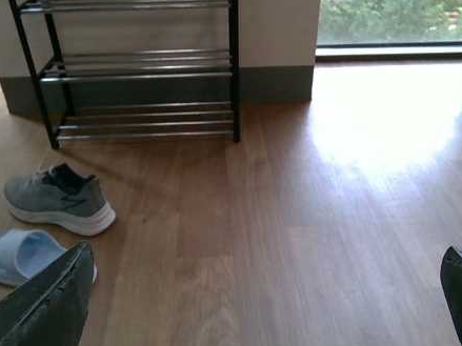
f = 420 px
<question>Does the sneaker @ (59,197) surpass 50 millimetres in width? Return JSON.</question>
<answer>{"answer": true}</answer>
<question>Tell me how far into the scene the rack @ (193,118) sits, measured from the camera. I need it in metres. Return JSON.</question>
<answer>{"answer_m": 1.249}</answer>
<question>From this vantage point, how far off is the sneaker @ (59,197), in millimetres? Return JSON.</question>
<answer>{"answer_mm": 832}</answer>
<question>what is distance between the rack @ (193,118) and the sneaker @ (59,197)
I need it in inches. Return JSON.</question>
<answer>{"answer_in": 20.3}</answer>
